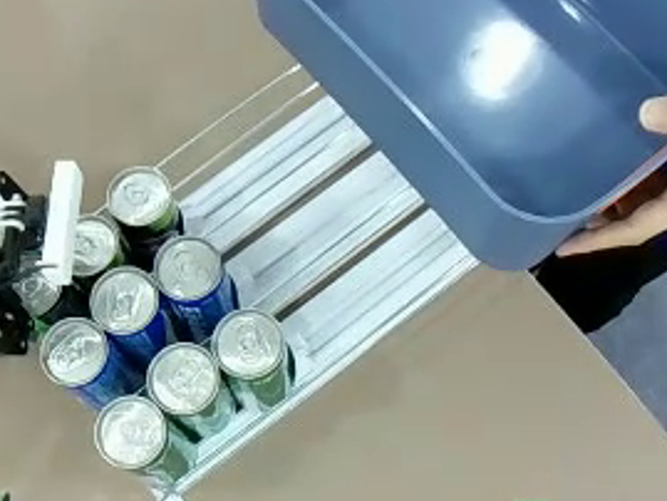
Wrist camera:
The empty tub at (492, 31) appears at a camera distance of 23.1 inches.
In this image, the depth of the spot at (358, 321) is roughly 30.3 inches.
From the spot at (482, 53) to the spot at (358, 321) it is 11.0 inches.
